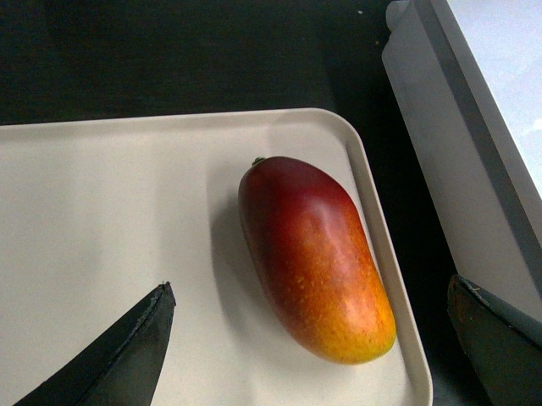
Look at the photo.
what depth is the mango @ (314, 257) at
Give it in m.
roughly 0.15 meters
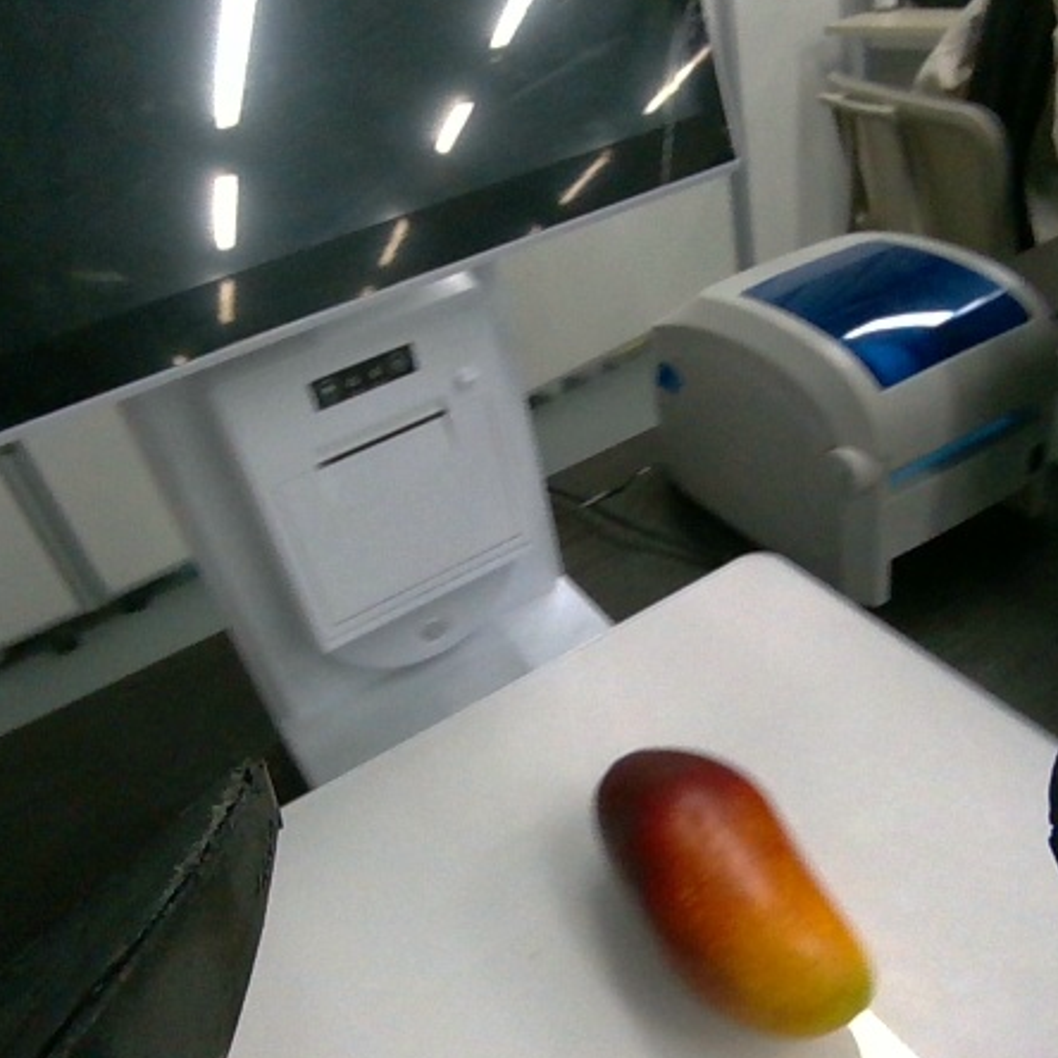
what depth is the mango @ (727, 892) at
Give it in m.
roughly 0.31 meters
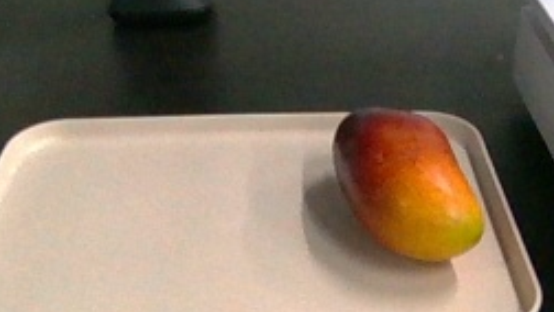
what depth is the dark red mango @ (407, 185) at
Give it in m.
roughly 0.44 meters
